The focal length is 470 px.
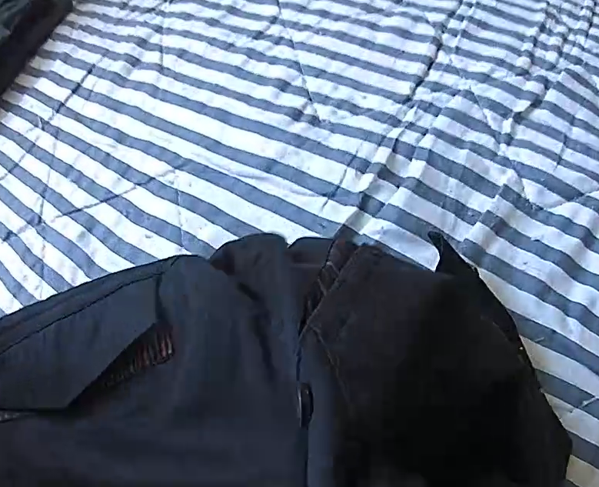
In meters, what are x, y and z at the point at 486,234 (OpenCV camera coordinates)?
(0.097, -0.007, 0.235)

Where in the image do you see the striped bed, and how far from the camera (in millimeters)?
(410, 86), 296 millimeters

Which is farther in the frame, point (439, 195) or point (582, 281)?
point (439, 195)

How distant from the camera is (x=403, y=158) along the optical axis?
0.875 feet

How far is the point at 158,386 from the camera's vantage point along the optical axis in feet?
0.602

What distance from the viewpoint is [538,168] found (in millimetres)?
250

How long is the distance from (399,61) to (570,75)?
0.123 metres

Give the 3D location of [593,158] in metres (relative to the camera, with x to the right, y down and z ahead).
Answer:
(0.176, -0.058, 0.247)

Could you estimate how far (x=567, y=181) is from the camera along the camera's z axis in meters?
0.243

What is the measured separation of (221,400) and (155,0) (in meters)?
0.406

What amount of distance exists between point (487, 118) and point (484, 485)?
217 mm

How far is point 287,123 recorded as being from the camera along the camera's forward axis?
297 mm

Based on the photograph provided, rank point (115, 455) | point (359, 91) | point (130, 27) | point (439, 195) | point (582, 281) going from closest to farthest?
point (115, 455) → point (582, 281) → point (439, 195) → point (359, 91) → point (130, 27)

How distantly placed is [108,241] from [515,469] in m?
0.253

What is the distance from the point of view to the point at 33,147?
0.343 metres

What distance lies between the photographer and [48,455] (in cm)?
18.2

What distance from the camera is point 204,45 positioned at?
0.358 m

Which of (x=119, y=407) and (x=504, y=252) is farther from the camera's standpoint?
(x=504, y=252)
